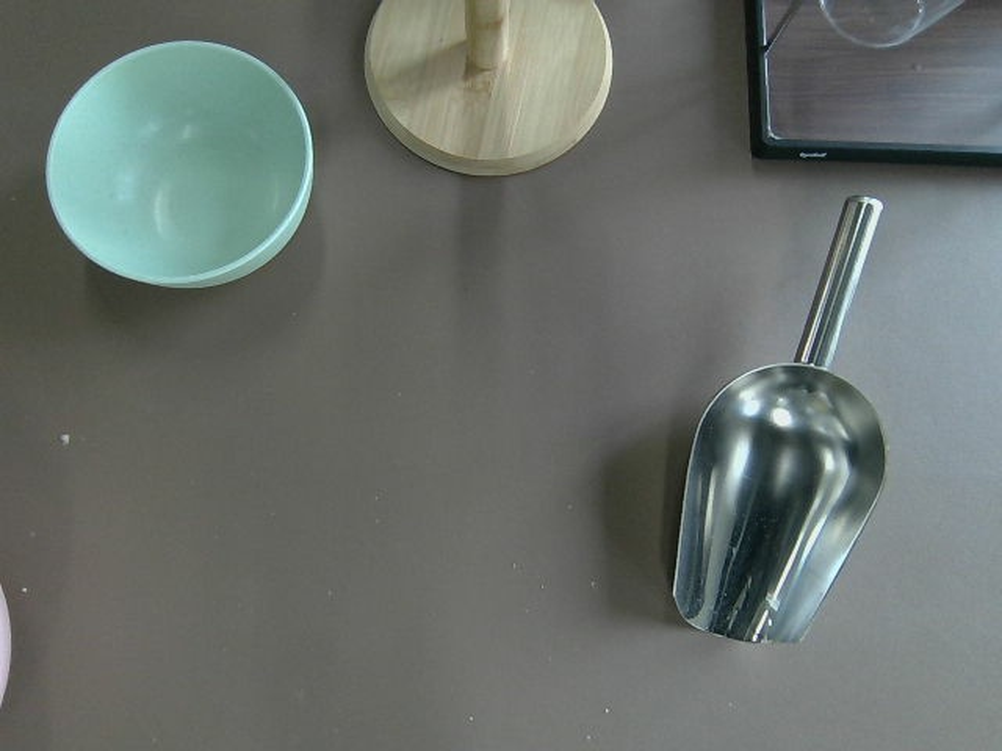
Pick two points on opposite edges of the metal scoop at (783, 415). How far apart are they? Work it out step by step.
Real span ~ 8.6 cm
Edge pixels: (712, 402), (881, 433)
Span in pixels = sqrt((881 - 712)**2 + (433 - 402)**2) = 172 px
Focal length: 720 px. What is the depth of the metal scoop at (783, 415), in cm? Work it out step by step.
Depth = focal length * real span / span in pixels = 720 * 8.6 / 172 = 36.0 cm
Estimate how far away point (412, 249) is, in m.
0.422
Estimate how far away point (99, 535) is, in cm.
38.7
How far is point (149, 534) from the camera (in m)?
0.388
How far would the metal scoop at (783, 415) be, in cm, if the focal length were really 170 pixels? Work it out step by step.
Depth = focal length * real span / span in pixels = 170 * 8.6 / 172 = 8.5 cm
